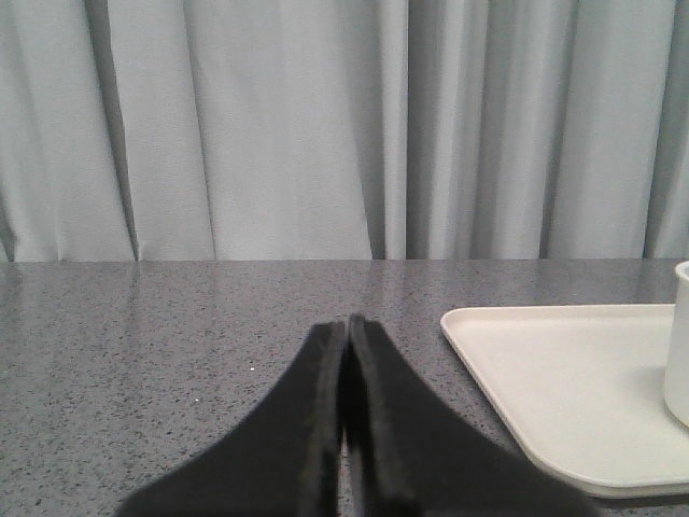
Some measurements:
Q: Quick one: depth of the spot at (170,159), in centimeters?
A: About 58.9 centimeters
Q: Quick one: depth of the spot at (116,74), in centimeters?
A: About 55.8 centimeters
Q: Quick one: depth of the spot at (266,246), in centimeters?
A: About 63.9 centimeters
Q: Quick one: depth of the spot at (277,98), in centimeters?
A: About 60.2 centimeters
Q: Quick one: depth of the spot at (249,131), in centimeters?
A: About 61.3 centimeters
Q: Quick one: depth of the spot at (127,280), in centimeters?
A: About 55.2 centimeters
